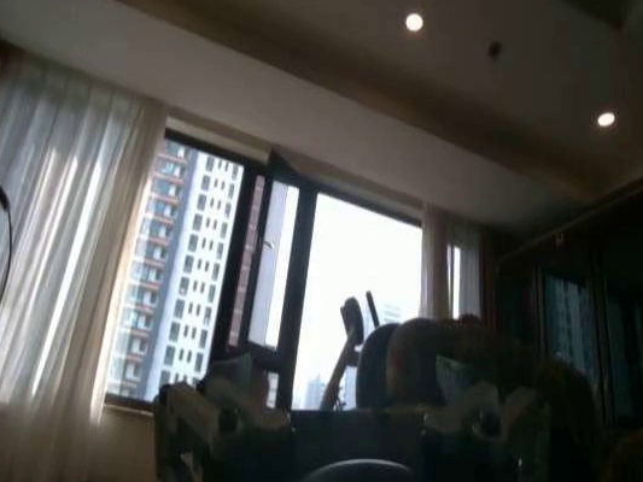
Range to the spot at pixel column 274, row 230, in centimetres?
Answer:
348.8 cm
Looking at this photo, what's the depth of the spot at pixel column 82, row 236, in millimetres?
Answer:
2890 mm
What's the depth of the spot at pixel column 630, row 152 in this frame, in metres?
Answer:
2.877 m
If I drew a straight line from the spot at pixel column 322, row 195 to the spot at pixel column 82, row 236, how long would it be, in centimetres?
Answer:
202.6 cm
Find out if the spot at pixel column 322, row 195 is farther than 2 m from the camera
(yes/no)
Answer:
Yes
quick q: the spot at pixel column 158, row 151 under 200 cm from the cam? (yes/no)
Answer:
No
